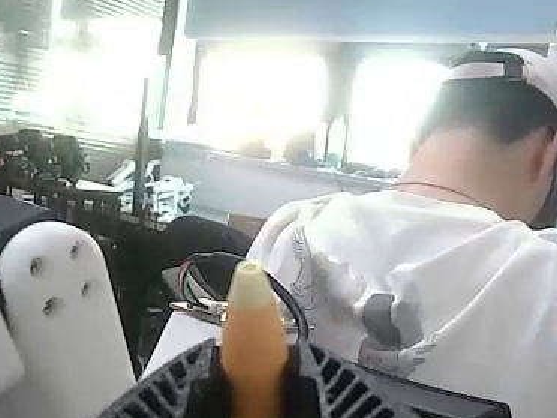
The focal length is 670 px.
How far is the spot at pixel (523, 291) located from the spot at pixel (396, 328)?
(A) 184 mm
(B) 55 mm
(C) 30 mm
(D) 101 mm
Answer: D
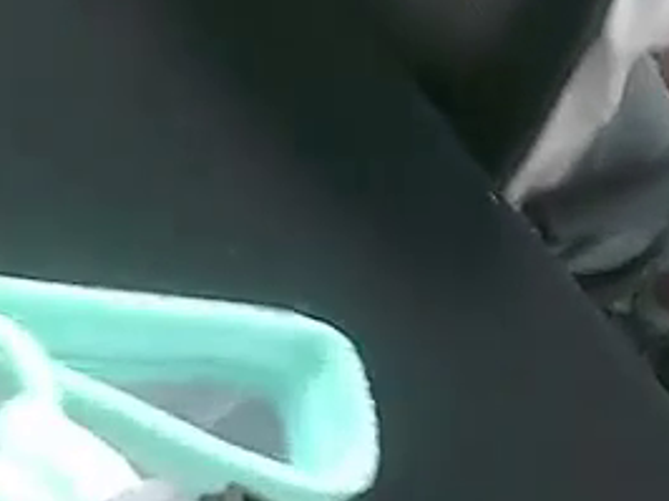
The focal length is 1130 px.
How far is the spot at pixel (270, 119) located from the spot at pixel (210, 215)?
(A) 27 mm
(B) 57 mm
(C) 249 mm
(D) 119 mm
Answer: B
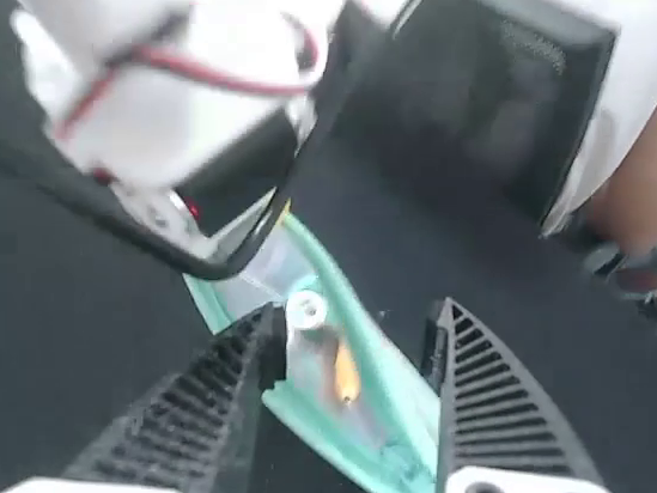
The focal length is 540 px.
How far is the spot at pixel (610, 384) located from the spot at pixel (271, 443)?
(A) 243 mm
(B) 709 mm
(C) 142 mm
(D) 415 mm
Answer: A
